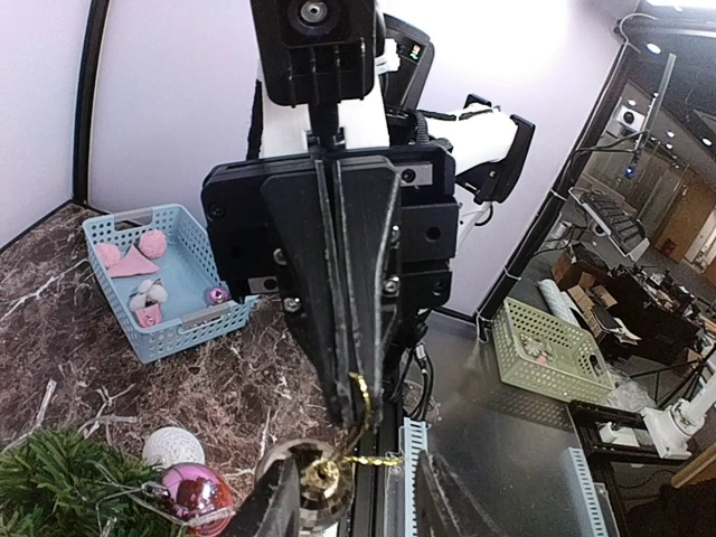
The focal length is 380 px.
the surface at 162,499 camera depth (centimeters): 16
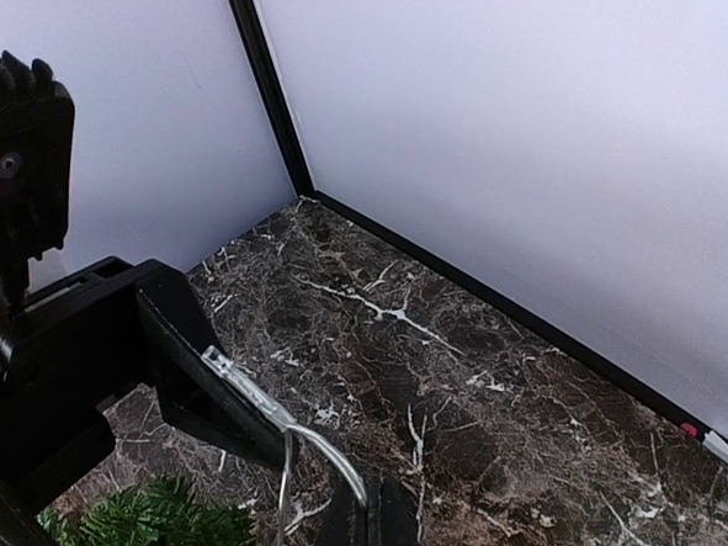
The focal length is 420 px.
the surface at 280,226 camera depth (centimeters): 74
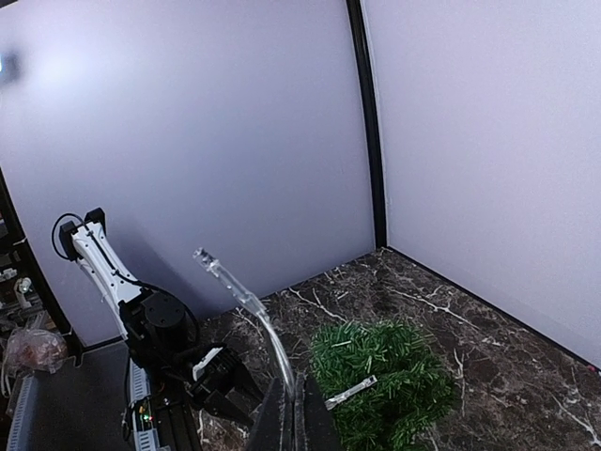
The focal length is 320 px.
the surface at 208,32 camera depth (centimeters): 66
